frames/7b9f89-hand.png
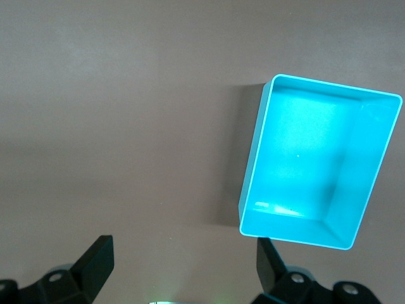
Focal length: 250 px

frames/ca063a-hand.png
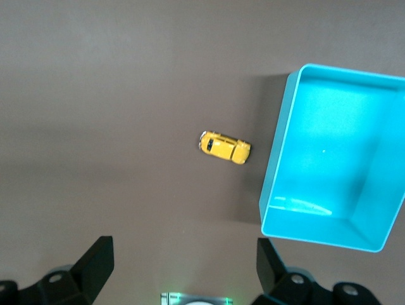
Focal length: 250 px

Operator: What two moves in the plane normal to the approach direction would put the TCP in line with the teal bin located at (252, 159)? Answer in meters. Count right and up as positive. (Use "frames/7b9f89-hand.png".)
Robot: [+0.107, +0.012]
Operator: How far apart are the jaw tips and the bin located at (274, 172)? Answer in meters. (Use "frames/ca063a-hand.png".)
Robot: 0.279
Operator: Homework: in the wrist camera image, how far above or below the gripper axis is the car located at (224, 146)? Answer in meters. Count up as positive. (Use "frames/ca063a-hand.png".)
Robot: +0.034
